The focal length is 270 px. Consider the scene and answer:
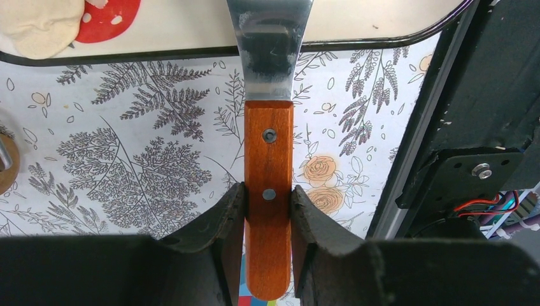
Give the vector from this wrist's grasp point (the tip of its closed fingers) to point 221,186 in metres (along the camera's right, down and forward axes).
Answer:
(-0.038, 0.006, 0.075)

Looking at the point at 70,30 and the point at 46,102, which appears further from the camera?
the point at 46,102

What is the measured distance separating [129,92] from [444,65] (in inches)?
7.82

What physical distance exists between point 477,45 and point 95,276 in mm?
213

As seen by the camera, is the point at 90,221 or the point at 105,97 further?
the point at 90,221

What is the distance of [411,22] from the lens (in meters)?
0.140

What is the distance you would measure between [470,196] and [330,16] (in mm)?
218

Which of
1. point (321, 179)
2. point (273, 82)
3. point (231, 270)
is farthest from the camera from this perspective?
point (321, 179)

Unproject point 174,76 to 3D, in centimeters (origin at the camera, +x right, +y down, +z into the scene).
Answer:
(-5.7, -4.7, 16.2)

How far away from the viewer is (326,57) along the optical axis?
162mm

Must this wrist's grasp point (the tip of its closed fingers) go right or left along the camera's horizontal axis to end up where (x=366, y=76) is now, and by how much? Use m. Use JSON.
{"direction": "right", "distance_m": 0.062}

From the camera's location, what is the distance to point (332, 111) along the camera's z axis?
18.7cm

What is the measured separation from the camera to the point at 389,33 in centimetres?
14.1

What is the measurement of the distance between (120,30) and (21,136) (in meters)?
0.112

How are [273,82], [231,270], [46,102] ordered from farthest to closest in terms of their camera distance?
[46,102] → [273,82] → [231,270]

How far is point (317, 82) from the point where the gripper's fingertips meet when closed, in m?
0.075

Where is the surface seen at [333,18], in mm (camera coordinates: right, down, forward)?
(33, -72, 143)

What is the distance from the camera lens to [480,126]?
20.4 centimetres

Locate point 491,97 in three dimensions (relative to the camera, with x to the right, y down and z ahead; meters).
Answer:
(0.153, -0.041, 0.188)

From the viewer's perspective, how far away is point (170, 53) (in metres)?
0.138

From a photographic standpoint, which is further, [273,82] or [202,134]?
[202,134]

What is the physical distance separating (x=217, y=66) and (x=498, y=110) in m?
0.200

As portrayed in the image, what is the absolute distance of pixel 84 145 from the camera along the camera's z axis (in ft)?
0.617

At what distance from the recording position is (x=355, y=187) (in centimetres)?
23.7

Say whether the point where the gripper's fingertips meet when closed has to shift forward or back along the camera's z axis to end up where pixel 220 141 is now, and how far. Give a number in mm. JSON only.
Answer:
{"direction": "forward", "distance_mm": 46}

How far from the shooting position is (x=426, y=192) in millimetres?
242

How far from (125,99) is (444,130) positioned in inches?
8.81
